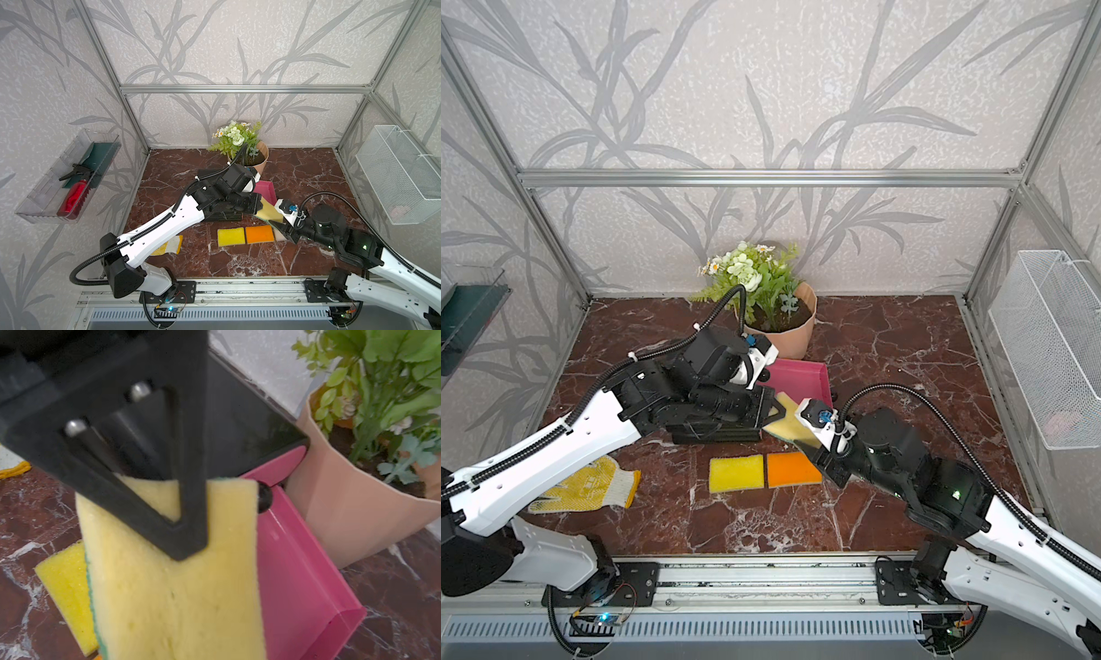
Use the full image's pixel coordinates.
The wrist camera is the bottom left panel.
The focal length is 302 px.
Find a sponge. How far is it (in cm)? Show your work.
Position in the image: (177, 608)
Opposite edges: (99, 634), (263, 624)
Span in the image = sqrt((263 - 99)^2 + (634 - 624)^2) = 164 px
Real span ≈ 6.3 cm
Depth = focal length * real span / span in the image = 302 * 6.3 / 164 = 11.6 cm
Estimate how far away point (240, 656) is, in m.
0.113
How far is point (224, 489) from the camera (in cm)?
12.1
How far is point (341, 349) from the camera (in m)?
0.315
